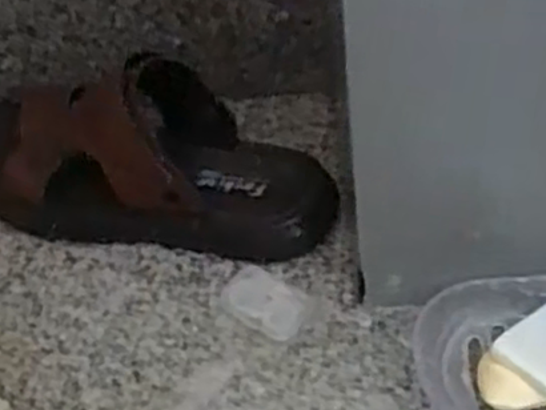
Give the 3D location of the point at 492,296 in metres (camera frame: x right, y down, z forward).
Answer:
(0.136, 0.056, 0.550)

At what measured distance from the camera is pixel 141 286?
0.627m

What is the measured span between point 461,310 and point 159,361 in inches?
7.73

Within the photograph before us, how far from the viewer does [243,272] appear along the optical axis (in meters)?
0.615

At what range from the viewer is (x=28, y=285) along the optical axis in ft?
2.085

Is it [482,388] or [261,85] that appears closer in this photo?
[482,388]

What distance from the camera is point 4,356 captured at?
0.597 m

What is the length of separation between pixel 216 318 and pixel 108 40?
235 millimetres

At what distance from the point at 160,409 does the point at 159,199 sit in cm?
14.6

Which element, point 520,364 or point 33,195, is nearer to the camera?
point 520,364

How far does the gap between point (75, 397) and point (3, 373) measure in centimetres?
5.3

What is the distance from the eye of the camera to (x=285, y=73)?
71.7 centimetres

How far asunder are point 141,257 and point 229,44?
0.179 meters

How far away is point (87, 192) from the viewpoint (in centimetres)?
62.8

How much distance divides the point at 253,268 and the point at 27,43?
0.789 feet

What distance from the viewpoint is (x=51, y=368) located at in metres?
0.588

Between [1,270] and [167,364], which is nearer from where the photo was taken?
[167,364]

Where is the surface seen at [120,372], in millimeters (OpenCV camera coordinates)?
(-98, 108, 582)

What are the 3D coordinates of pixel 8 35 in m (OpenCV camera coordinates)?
(-0.192, -0.123, 0.675)

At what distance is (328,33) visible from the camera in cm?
69.4

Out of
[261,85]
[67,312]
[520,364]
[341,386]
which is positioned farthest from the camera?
[261,85]

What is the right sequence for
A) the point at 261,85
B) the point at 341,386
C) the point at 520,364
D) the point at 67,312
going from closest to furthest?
the point at 520,364
the point at 341,386
the point at 67,312
the point at 261,85

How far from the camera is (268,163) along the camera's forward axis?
2.126 ft
